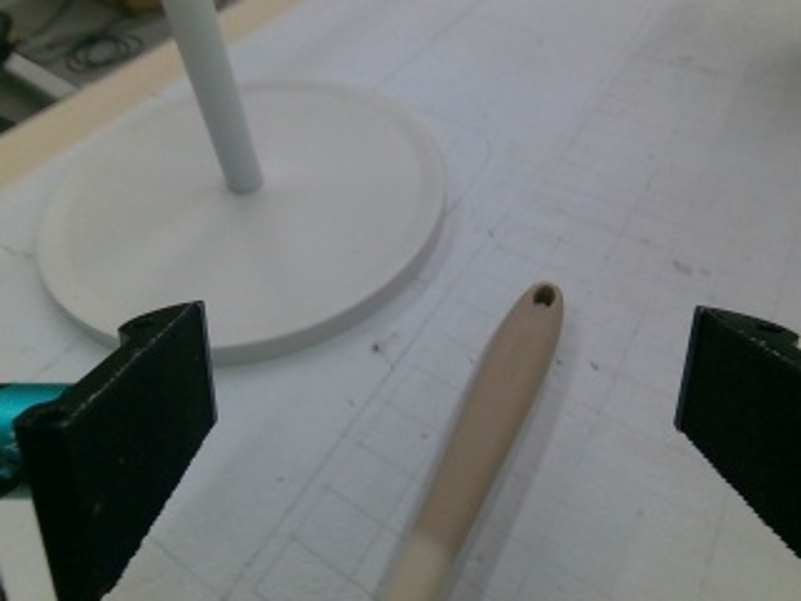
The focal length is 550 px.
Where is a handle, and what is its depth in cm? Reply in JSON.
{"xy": [521, 346], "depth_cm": 20.8}
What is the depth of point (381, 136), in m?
0.308
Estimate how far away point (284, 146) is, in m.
0.305
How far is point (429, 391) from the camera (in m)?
0.216
